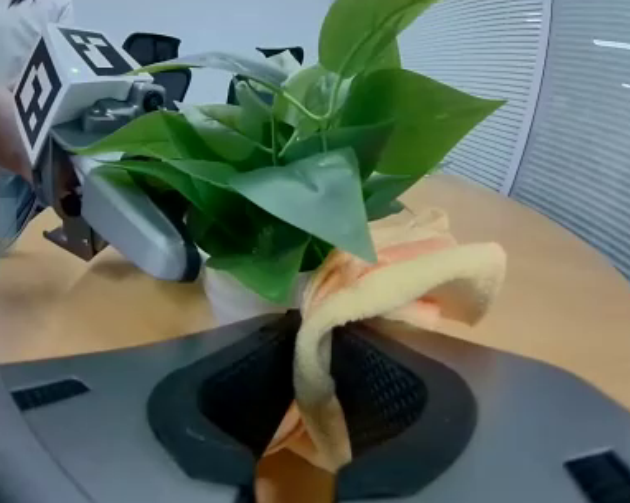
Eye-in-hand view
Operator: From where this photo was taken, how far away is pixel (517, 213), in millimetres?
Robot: 483 millimetres
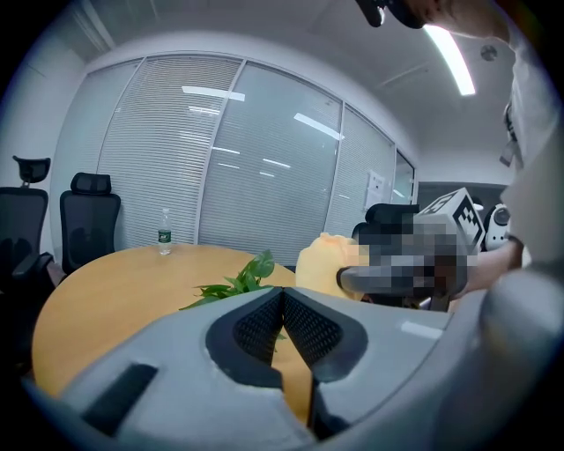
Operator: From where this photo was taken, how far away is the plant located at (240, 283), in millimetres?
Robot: 237 millimetres
